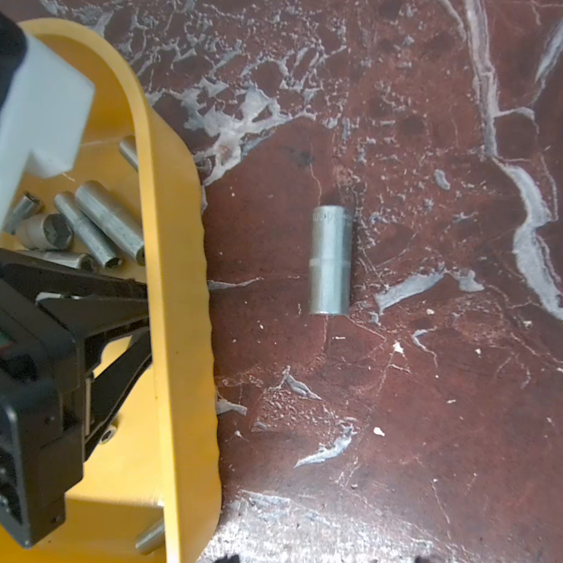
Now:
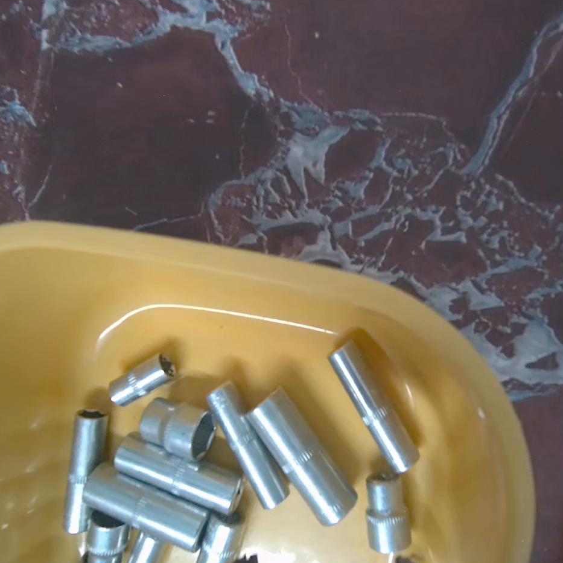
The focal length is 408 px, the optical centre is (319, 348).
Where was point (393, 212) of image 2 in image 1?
[149, 52]
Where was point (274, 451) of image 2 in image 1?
[96, 221]
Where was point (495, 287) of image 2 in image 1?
[220, 76]
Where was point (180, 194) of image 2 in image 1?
hidden
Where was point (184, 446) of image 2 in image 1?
[41, 235]
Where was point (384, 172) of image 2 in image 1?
[139, 29]
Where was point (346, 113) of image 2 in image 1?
[110, 2]
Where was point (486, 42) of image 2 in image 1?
out of view
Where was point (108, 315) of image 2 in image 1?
out of view
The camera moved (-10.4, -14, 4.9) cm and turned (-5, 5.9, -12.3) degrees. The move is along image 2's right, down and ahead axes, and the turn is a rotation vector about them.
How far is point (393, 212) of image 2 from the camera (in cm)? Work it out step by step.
Same point in image 1: (149, 52)
Lens distortion: small, but non-square pixels can throw off triangulation
Depth by eye ≈ 14.8 cm
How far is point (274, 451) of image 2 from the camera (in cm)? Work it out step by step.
Same point in image 1: (96, 221)
Lens distortion: small, but non-square pixels can throw off triangulation
Depth by eye ≈ 14.5 cm
